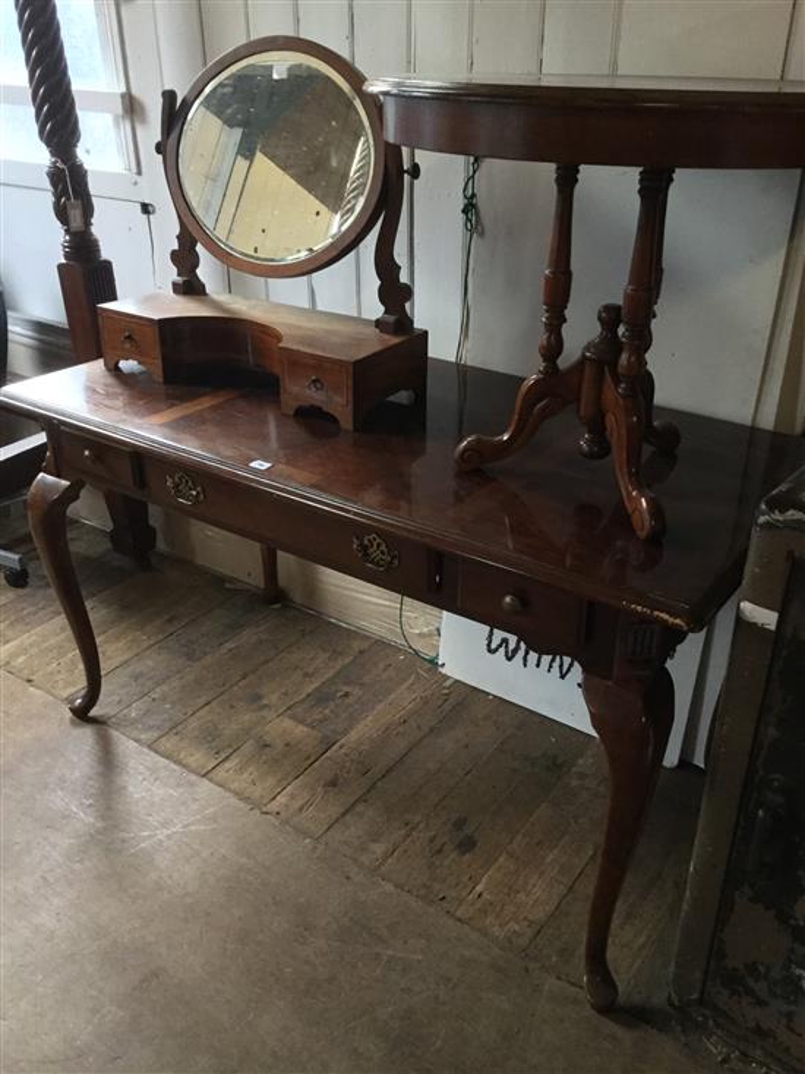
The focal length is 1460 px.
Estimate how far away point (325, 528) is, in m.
2.15
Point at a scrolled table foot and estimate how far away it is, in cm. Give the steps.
Position in the image: (523, 418)
Endpoints: (460, 469), (580, 368)
Span in pixels = √((580 − 460)² + (469 − 368)²) = 157 px
Physical span ≈ 22.4 cm
Distance from the camera = focal length × physical span ÷ span in pixels = 1460 × 22.4 ÷ 157 = 208.3 cm
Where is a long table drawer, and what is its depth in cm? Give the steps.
Position in the image: (303, 532)
Endpoints: (145, 473), (452, 588)
Span in pixels = √((452 − 145)² + (588 − 473)²) = 328 px
Physical span ≈ 48.8 cm
Distance from the camera = focal length × physical span ÷ span in pixels = 1460 × 48.8 ÷ 328 = 217.2 cm
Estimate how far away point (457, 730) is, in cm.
276.1
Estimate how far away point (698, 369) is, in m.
2.36
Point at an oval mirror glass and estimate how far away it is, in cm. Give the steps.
Position in the image: (277, 157)
Endpoints: (262, 264), (291, 52)
Span in pixels = √((291 − 262)² + (264 − 52)²) = 214 px
Physical span ≈ 35.2 cm
Distance from the camera = focal length × physical span ÷ span in pixels = 1460 × 35.2 ÷ 214 = 240.1 cm
